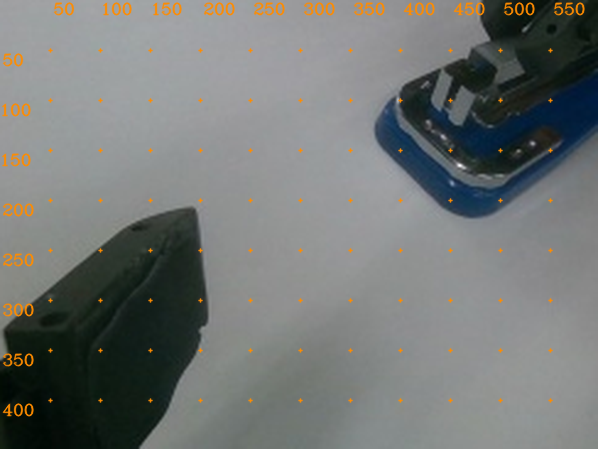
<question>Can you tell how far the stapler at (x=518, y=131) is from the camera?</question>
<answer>Around 18.2 centimeters.</answer>
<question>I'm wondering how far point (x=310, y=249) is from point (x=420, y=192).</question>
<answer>Around 4.7 centimeters.</answer>
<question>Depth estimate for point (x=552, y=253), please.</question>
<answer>Around 17.6 centimeters.</answer>
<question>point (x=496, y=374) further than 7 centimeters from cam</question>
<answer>Yes.</answer>
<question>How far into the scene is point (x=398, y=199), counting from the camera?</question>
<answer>Around 18.6 centimeters.</answer>
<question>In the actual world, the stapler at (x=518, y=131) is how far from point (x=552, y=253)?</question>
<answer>Around 4.6 centimeters.</answer>
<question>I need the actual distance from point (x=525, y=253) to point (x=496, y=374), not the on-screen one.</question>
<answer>Around 4.6 centimeters.</answer>
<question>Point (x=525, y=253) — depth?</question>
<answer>Around 17.6 centimeters.</answer>
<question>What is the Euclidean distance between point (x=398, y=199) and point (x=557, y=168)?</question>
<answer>Around 7.0 centimeters.</answer>
